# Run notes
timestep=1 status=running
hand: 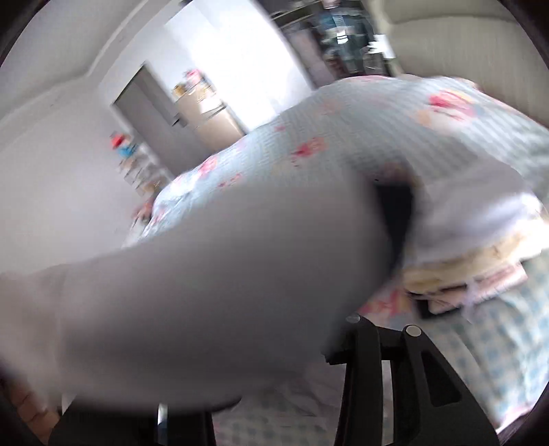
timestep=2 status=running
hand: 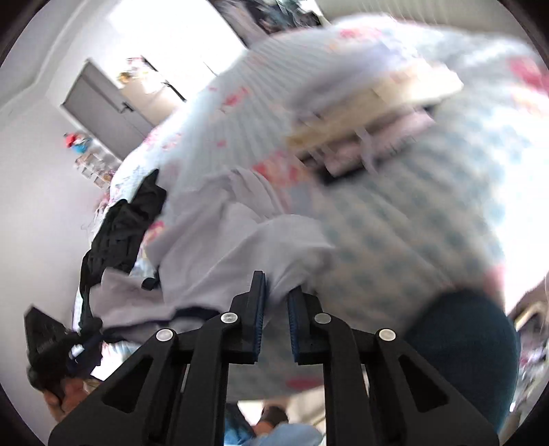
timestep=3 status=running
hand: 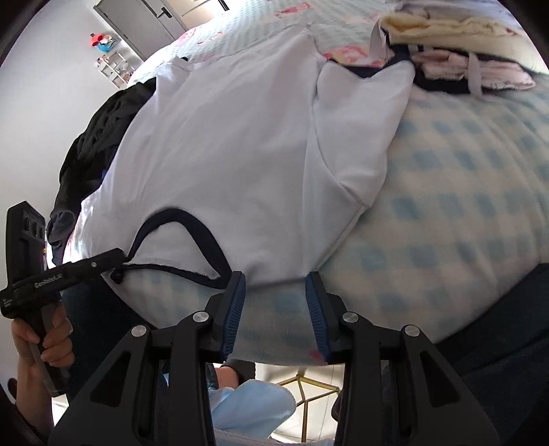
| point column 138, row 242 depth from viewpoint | 0.2 metres |
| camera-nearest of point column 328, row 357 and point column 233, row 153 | point column 328, row 357 |
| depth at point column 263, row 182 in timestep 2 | 0.3 metres |
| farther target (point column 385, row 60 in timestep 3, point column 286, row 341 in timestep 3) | point column 385, row 60 in timestep 3 |
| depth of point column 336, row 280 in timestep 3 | 0.1 metres |
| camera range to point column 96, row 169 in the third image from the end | 2.0 metres |
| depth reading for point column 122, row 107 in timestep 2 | 2.0 metres |
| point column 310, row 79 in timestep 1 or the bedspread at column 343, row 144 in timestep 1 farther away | point column 310, row 79 in timestep 1 |
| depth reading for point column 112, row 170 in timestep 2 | 2.4 metres |
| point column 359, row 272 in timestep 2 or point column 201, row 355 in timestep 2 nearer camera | point column 201, row 355 in timestep 2 |
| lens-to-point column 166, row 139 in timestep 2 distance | 0.9 metres |
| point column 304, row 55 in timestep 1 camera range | 1.5 metres |
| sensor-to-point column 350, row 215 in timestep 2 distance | 0.2 metres |
